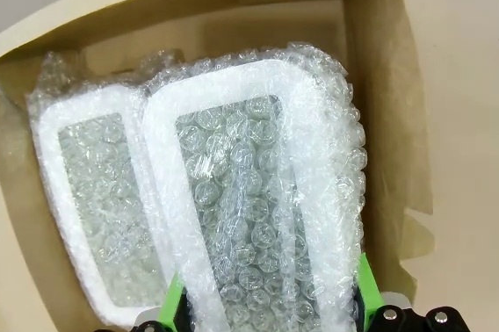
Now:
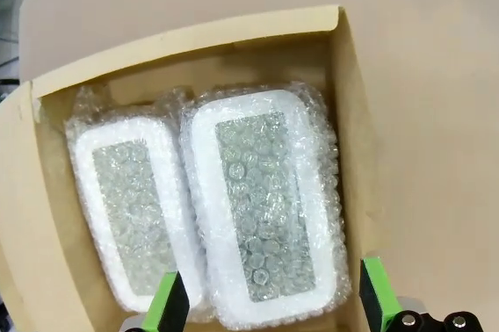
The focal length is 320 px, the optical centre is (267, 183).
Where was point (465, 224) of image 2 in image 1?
[496, 220]
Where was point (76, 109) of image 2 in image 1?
[41, 80]
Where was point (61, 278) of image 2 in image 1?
[25, 288]
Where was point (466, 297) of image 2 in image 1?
[491, 299]
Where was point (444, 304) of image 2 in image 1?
[467, 308]
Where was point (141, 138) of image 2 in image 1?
[116, 112]
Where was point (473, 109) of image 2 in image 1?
out of view
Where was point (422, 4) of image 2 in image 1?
out of view
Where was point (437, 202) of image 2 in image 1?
[469, 195]
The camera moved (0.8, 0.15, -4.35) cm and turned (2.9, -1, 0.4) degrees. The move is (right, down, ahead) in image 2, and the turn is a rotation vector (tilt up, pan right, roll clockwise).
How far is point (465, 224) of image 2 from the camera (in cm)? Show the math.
Same point in image 1: (496, 220)
Lens distortion: too large to triangulate
Depth ≈ 23.4 cm
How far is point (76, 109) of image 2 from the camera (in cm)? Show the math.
Same point in image 1: (41, 80)
Lens distortion: too large to triangulate
Depth ≈ 18.4 cm
